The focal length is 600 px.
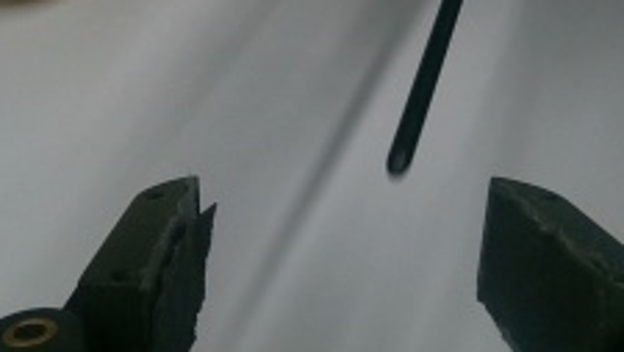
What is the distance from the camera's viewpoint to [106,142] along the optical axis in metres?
0.23

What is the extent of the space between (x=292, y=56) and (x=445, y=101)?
0.215 ft

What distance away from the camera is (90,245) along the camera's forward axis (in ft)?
0.70

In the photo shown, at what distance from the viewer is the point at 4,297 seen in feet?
0.67

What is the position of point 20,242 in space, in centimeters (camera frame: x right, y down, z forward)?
(-10.6, 2.4, 21.5)

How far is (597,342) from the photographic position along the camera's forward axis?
7.3 cm

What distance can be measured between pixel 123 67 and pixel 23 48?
0.155ft

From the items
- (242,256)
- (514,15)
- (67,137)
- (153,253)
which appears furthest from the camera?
(514,15)

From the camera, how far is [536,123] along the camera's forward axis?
23.7cm

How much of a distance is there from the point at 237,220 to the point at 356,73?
0.08m

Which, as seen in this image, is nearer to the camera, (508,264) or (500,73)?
(508,264)

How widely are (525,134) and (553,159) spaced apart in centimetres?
1.4

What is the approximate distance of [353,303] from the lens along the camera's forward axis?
0.20 m

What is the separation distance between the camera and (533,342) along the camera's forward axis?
0.09 m

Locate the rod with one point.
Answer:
[425, 73]

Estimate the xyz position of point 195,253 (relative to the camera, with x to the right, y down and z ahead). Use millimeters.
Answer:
(-19, 13, 98)

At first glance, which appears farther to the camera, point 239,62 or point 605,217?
point 239,62

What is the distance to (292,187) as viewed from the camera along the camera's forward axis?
0.23m
